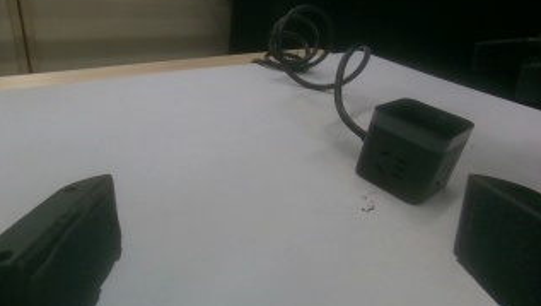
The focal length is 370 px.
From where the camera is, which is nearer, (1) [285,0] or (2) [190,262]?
(2) [190,262]

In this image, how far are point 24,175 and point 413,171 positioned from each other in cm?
26.6

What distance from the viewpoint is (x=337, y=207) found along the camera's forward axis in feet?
0.86

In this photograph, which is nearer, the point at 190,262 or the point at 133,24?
the point at 190,262

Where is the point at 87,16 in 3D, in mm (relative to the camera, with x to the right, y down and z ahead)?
(-670, -501, 1333)

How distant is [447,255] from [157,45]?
5.104ft

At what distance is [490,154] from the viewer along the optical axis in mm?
391

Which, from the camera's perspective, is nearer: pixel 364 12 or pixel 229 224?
pixel 229 224

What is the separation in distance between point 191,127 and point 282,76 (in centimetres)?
20.8

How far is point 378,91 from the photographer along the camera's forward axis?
51.6cm

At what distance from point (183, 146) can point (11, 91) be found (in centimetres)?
17.8

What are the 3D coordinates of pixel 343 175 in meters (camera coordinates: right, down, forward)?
(0.059, 0.018, 0.304)

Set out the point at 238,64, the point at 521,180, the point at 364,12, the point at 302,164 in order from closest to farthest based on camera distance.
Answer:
the point at 302,164
the point at 521,180
the point at 238,64
the point at 364,12

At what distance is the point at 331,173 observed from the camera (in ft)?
0.99

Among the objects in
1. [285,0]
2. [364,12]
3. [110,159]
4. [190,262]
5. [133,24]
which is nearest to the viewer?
[190,262]

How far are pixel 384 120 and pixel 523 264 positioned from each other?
8.19 inches

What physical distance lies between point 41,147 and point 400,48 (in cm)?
86.3

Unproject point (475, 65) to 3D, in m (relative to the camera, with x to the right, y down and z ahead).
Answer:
(0.182, -0.077, 0.343)

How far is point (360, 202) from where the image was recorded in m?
0.27

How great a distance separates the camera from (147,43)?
1.54 meters

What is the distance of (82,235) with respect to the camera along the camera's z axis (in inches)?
2.64

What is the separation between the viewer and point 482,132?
1.463 feet

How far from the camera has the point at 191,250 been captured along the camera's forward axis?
0.662ft
